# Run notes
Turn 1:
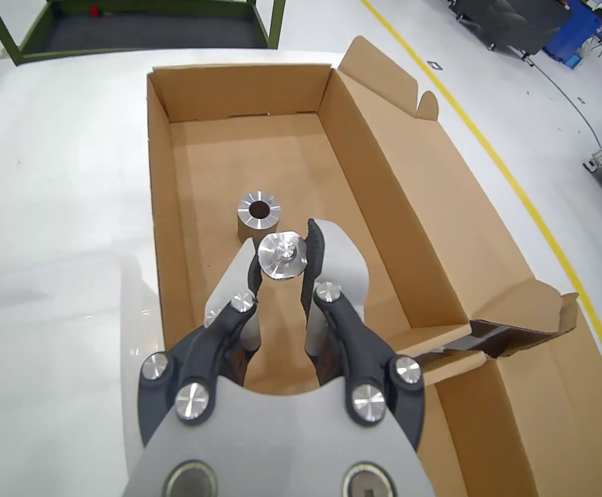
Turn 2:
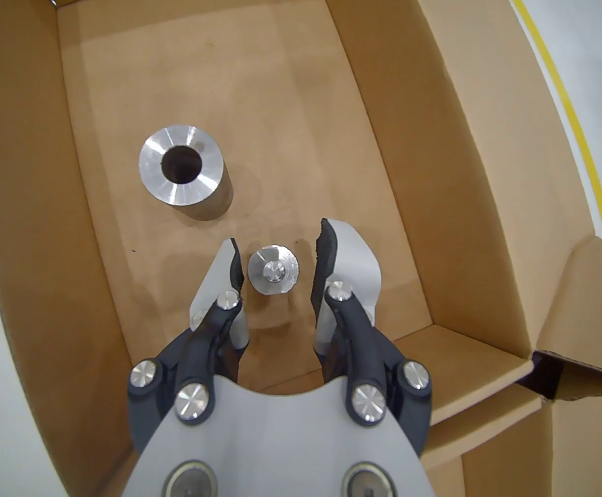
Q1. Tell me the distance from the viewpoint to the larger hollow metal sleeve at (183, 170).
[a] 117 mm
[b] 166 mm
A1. [a]

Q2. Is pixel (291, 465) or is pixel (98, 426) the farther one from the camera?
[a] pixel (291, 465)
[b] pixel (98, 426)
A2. [b]

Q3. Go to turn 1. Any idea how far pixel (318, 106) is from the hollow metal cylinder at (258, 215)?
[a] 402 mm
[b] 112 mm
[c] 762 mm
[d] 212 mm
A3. [d]

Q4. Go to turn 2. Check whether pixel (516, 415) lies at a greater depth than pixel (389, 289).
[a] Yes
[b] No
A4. [b]

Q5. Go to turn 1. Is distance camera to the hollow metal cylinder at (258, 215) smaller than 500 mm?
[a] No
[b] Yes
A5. [b]

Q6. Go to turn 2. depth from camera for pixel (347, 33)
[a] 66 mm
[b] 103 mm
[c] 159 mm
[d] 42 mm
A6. [c]

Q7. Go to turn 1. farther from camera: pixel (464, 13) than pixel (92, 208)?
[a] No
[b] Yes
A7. [b]

